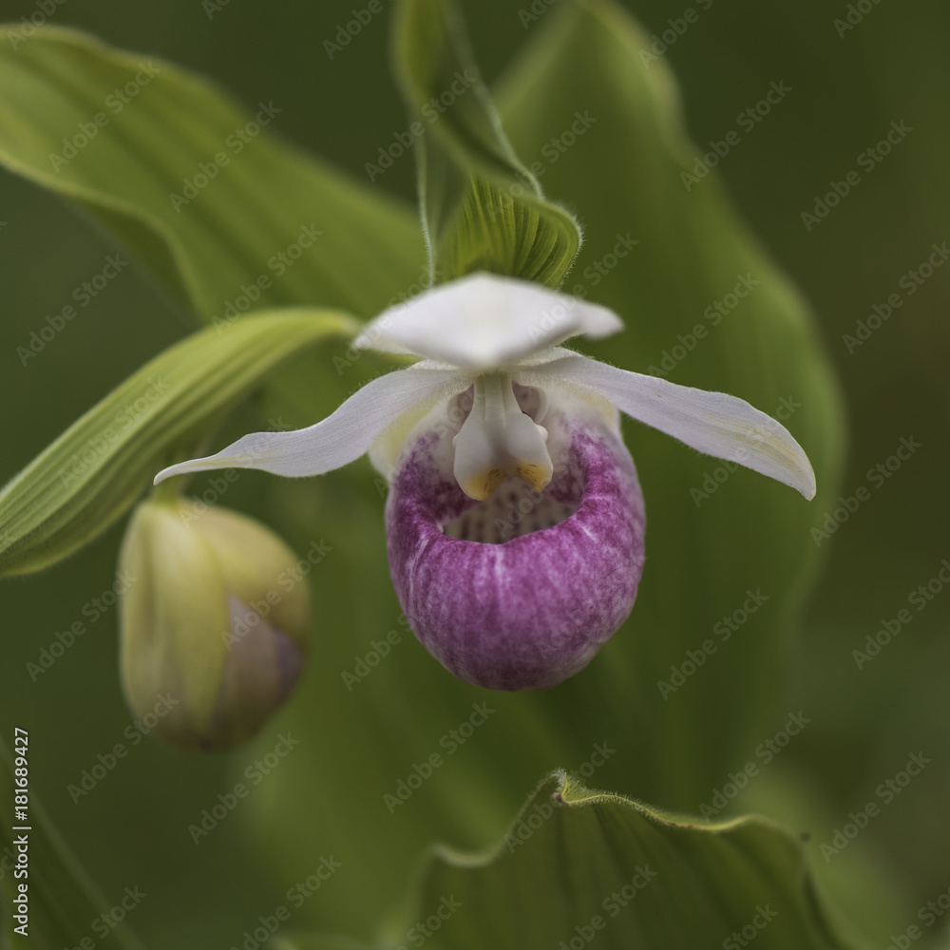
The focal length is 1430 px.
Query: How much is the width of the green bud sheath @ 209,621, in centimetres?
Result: 2.4
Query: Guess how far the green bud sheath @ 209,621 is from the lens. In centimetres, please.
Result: 18.3
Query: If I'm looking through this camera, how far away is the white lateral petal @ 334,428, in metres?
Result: 0.159
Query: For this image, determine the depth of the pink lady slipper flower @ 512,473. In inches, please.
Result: 6.6
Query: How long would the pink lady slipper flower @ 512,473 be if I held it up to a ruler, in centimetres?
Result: 7.1
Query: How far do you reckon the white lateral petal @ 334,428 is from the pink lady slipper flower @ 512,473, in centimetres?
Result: 2.2
